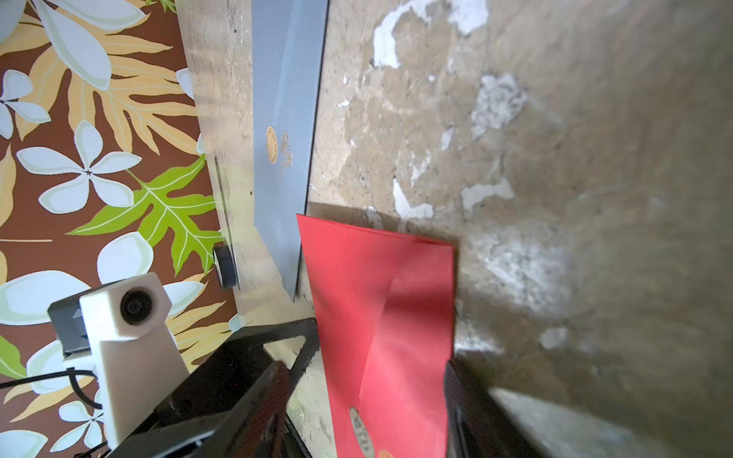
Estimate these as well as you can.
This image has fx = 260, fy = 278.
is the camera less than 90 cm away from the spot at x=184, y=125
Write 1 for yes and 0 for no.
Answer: 1
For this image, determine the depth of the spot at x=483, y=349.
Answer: 8.4 cm.
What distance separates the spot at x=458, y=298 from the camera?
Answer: 8.8 cm.
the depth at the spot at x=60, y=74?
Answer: 42.8 cm.
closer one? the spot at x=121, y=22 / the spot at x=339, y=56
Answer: The spot at x=339, y=56.
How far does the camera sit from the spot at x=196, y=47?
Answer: 38.5 cm.
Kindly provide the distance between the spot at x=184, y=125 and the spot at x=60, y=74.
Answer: 17.4 cm.
